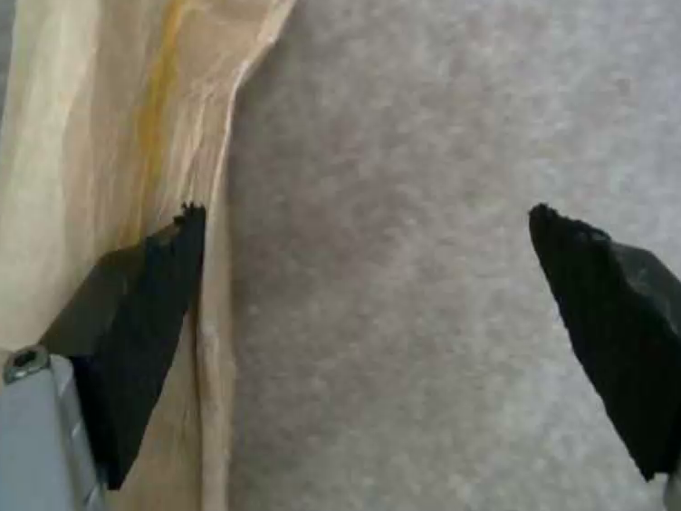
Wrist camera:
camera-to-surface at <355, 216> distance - 7 inches
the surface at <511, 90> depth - 8 inches
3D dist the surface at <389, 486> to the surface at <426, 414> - 1 inch
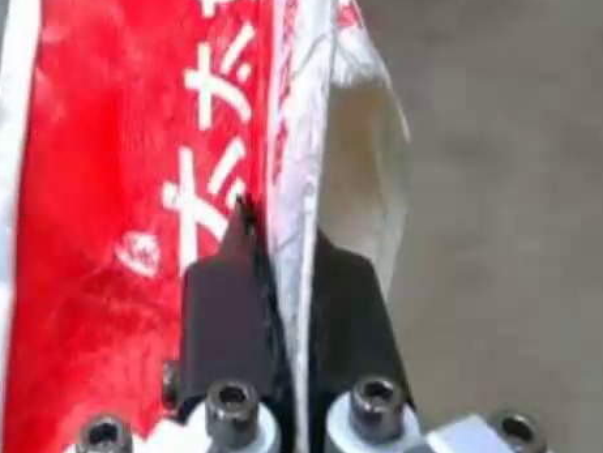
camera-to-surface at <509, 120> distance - 33 inches
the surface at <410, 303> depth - 29 inches
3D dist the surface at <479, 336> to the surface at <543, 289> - 3 inches
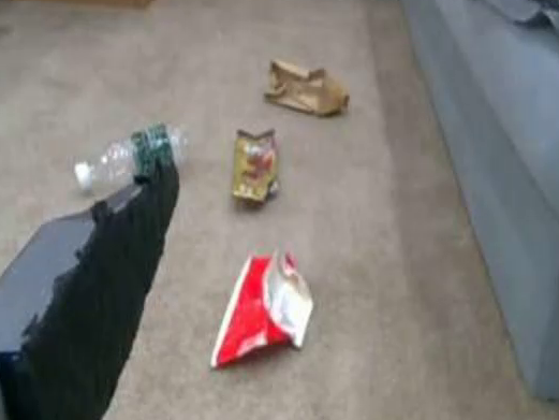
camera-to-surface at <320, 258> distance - 31 inches
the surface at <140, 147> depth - 35 inches
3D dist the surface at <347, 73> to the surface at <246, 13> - 18 inches
